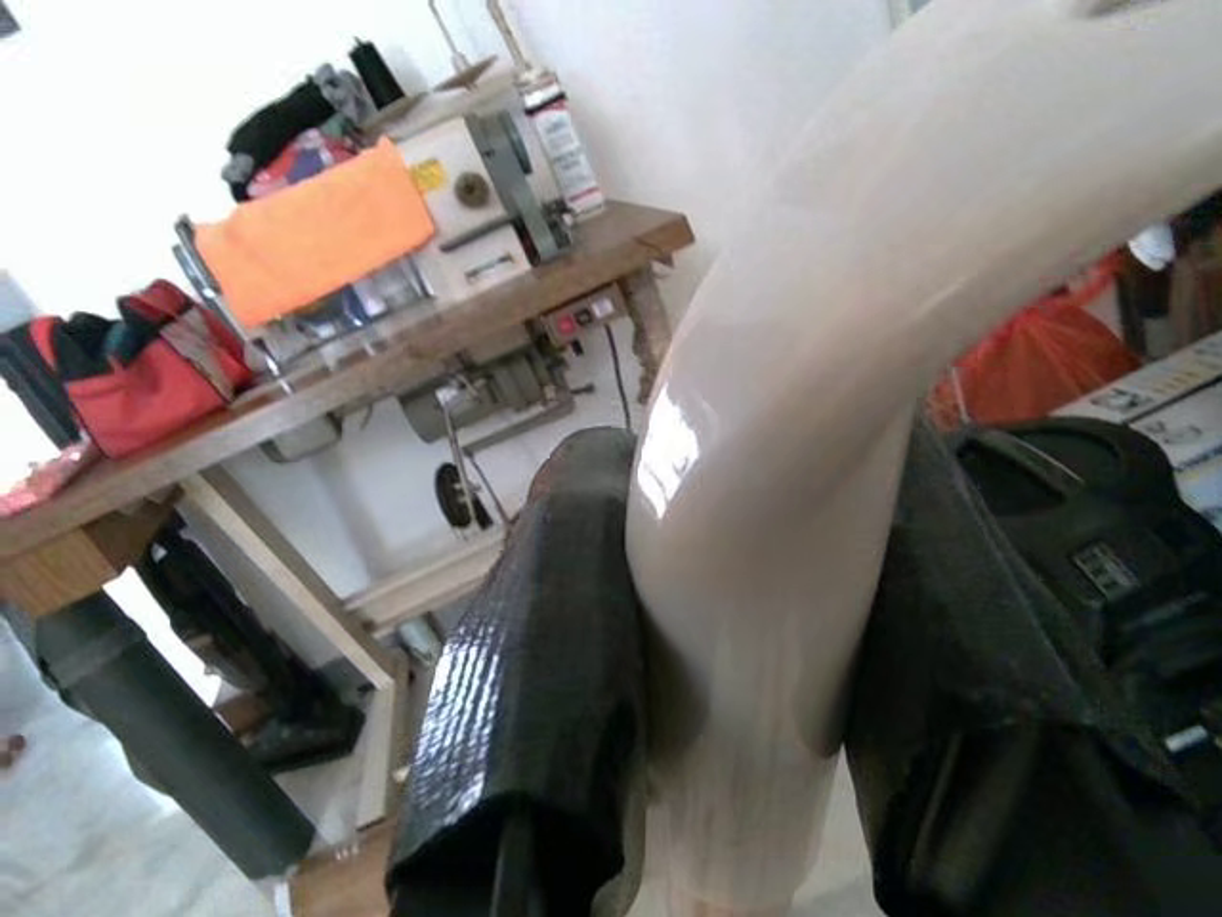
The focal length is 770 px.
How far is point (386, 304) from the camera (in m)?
1.122
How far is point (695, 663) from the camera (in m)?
0.065
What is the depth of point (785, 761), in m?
0.075
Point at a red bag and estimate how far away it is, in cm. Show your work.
Location: (146, 373)
Edge pixels: (119, 307), (182, 427)
Size in the image = sqrt((182 - 119)**2 + (427 - 307)**2) = 136 px
Real size ~ 16.1 cm
Distance from the camera = focal length * real size / size in the image = 770 * 16.1 / 136 = 91.2 cm
